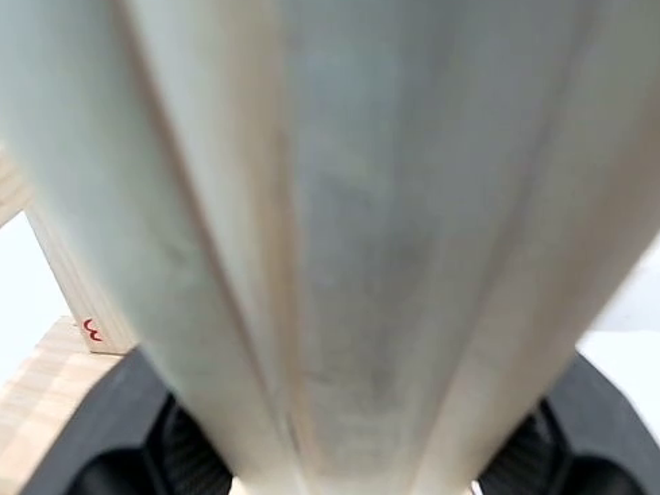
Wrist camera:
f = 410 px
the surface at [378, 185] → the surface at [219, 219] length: 1.8cm.
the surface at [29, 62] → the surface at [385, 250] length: 3.8cm.
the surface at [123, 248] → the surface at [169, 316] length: 1.0cm.
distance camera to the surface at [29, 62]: 4.0cm.
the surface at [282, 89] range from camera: 4.0cm.
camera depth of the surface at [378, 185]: 4.3cm.
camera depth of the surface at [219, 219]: 4.7cm.
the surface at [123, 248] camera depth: 4.9cm.
